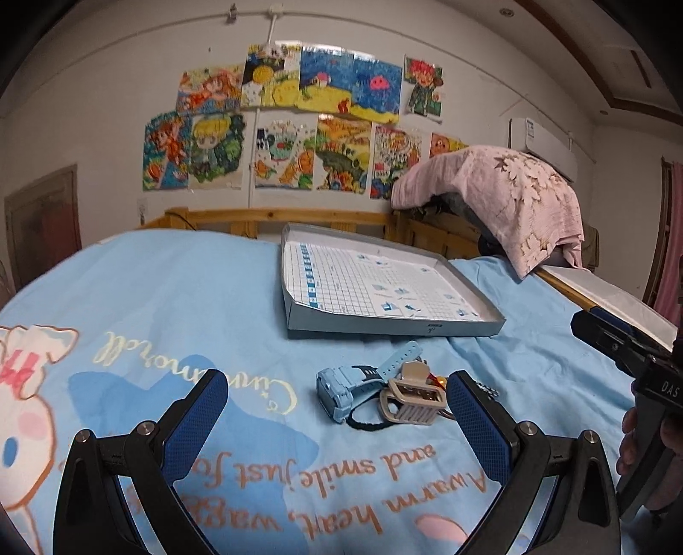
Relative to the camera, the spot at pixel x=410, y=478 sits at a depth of 163 mm.
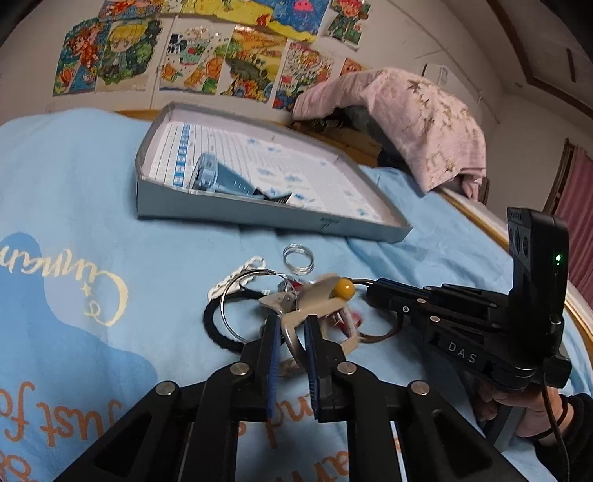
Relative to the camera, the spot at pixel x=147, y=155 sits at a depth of 200 mm.
